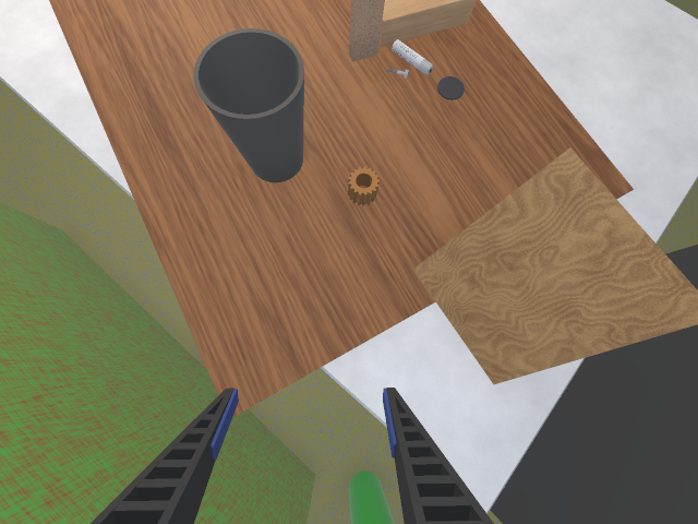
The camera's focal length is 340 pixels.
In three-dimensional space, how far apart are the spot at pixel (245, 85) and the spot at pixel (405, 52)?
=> 0.17 m.
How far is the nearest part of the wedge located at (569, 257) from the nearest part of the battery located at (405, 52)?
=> 0.16 m.
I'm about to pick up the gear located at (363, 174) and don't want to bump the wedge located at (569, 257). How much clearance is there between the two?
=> 0.07 m.
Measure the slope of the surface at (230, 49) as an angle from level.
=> 84 degrees.
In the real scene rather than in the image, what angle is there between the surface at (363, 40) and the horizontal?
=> 90 degrees.
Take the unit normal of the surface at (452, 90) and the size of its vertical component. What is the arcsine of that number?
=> 90 degrees.
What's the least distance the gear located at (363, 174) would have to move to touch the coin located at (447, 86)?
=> 0.11 m.
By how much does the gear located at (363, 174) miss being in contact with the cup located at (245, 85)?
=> 0.04 m.
